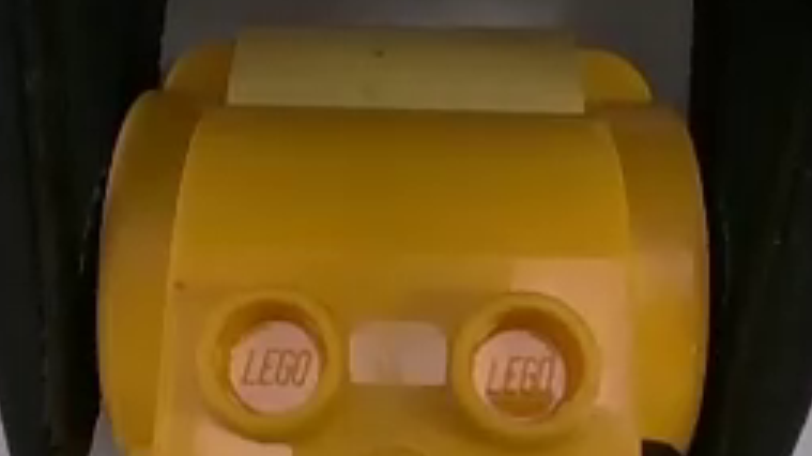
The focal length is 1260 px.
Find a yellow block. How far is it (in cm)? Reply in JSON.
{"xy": [402, 322], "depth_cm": 8.5}
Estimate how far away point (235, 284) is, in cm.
8.6
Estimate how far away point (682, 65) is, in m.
0.151
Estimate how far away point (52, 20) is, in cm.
10.0
